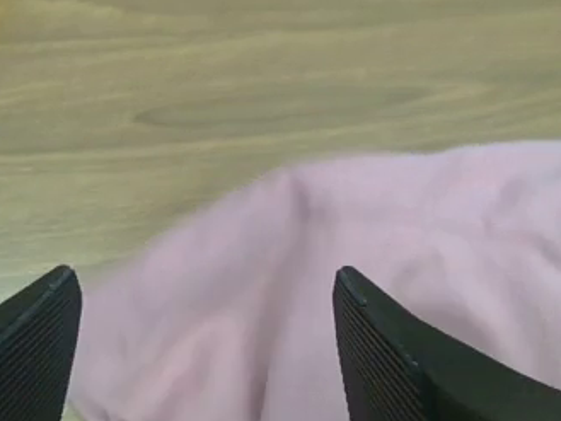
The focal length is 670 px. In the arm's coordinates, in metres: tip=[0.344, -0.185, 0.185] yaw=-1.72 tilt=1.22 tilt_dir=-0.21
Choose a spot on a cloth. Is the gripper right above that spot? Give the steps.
Cloth: at (205, 379)
Spot straight below the gripper: (165, 358)
Gap right in the image ≈ 0.017 m
Gap up in the image ≈ -0.008 m
Image right, in the arm's axes = (cos(yaw), sin(yaw)) = (cos(-1.72), sin(-1.72)) = (-0.149, -0.989)
Image up, in the arm's axes = (-sin(yaw), cos(yaw)) = (0.989, -0.149)
Move = gap right · image right + gap up · image up = 0.017 · (-0.149, -0.989) + (-0.008) · (0.989, -0.149) = (-0.010, -0.016) m
New position = tip + move = (0.344, -0.185) + (-0.010, -0.016) = (0.334, -0.201) m
Distance to move = √((-0.010)² + (-0.016)²) = 0.019 m
Lined up (within 0.02 m)? 0.019 < 0.02, so yes
